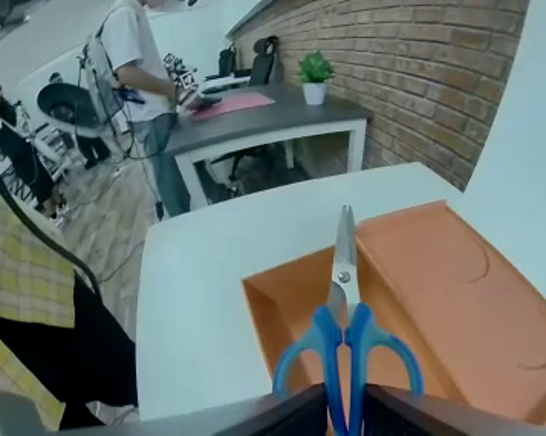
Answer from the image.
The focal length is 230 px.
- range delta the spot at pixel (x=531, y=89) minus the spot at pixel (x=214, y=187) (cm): -150.3
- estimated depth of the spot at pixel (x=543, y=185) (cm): 20.9
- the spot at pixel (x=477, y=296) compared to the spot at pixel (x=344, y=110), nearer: spot at pixel (x=477, y=296)
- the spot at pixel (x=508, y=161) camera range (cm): 27.1
